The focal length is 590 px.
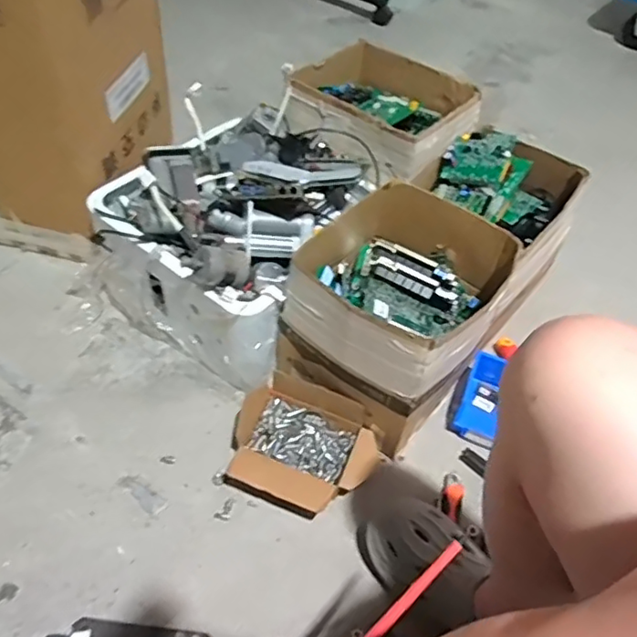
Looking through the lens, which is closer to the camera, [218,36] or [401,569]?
[401,569]

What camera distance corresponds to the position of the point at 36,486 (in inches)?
34.19

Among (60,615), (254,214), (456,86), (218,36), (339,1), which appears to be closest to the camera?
(60,615)

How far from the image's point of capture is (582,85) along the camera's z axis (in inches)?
74.69

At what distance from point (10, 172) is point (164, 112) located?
334 mm

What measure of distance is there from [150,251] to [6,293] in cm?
36.4

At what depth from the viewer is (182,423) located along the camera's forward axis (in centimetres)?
95.7

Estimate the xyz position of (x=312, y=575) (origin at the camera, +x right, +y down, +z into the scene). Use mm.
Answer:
(-8, 357, 815)

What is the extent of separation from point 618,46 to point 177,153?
1684 millimetres

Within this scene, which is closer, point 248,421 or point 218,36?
point 248,421

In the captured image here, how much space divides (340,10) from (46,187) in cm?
134.9

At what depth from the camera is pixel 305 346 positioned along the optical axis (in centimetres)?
89.3

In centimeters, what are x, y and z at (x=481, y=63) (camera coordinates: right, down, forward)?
(52.4, -82.0, 188.6)

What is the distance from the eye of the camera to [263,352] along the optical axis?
3.041 feet

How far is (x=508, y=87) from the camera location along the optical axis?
1792 mm

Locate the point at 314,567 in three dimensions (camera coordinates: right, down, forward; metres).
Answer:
(-0.006, 0.348, 0.822)

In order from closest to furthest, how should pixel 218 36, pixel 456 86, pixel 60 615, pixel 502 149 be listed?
pixel 60 615 → pixel 502 149 → pixel 456 86 → pixel 218 36

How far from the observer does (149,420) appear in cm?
95.6

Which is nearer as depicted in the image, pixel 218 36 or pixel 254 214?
pixel 254 214

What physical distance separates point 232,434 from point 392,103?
2.388ft

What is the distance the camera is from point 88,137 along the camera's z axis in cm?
99.1

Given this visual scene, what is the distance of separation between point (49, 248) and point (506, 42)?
5.127ft

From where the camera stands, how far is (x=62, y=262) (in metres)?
1.153
